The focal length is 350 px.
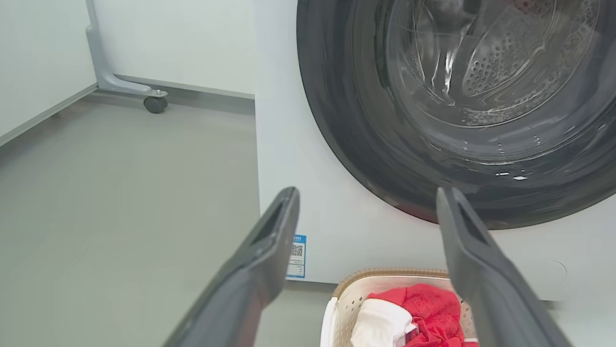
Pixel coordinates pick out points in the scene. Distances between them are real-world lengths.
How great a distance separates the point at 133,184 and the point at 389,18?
2.556 feet

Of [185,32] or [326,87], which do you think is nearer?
[326,87]

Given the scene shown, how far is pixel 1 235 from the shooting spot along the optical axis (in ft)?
2.454

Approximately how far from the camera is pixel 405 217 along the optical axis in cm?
52.7

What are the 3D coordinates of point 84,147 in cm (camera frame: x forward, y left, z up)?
(105.7, 61.0, 7.1)

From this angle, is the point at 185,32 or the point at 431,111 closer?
the point at 431,111

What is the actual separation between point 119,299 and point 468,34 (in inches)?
27.53

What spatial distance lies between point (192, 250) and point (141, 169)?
34.8cm

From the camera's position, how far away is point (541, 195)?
447 mm

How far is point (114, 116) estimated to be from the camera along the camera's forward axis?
1.225 m

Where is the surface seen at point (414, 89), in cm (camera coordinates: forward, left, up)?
(43.4, -13.8, 10.8)

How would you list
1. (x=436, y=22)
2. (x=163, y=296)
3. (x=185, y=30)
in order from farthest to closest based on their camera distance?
(x=185, y=30), (x=163, y=296), (x=436, y=22)

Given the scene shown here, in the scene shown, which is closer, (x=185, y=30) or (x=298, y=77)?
(x=298, y=77)

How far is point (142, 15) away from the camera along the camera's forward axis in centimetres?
117.5

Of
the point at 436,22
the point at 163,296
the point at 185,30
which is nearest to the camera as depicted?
the point at 436,22

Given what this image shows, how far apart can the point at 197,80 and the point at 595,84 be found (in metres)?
1.167

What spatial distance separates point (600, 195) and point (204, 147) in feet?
3.250

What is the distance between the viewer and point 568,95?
41.9cm

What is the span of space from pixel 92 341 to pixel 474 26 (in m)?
0.722

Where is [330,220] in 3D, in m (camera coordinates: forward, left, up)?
(0.556, -0.038, -0.076)

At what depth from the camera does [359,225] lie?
55.2 cm

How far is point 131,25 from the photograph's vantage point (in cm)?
120.1

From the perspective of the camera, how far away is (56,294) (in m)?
0.650
